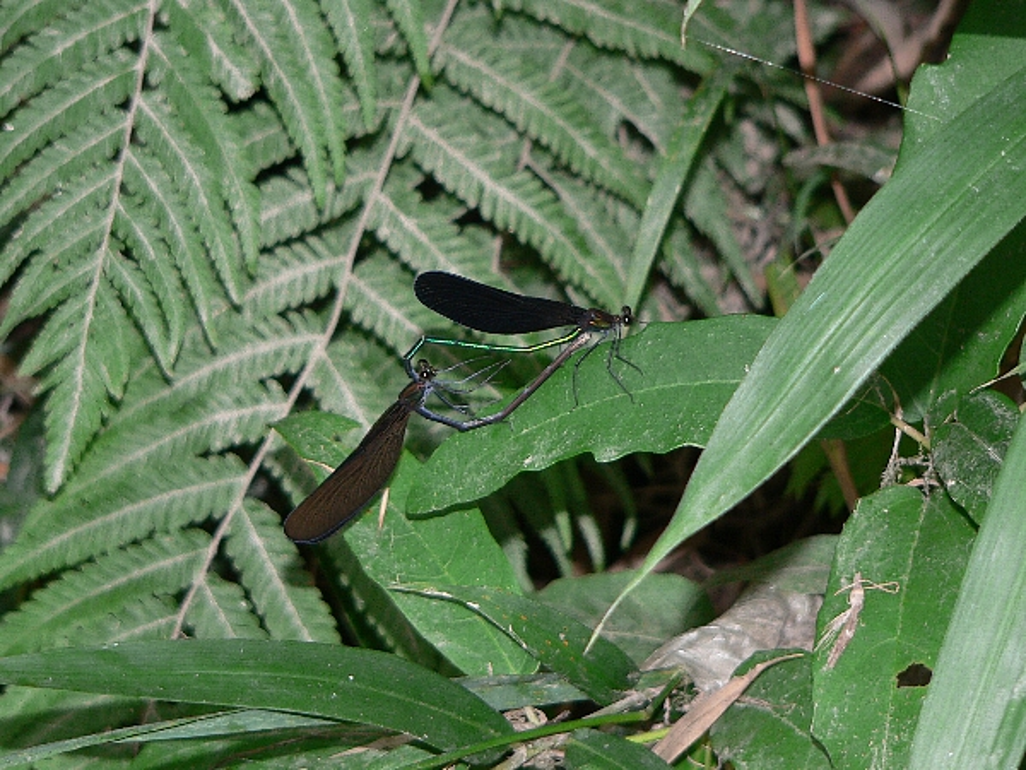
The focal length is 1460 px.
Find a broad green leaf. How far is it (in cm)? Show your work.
Position in the image: (602, 409)
Endpoints: (411, 495), (773, 324)
Apparent span = sqrt((773 - 411)^2 + (495 - 324)^2) = 400 px
True span: about 8.3 cm
Distance from the camera = focal length * true span / apparent span = 1460 * 8.3 / 400 = 30.3 cm
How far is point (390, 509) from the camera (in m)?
0.321
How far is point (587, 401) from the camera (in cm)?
30.5
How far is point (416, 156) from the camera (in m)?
0.411
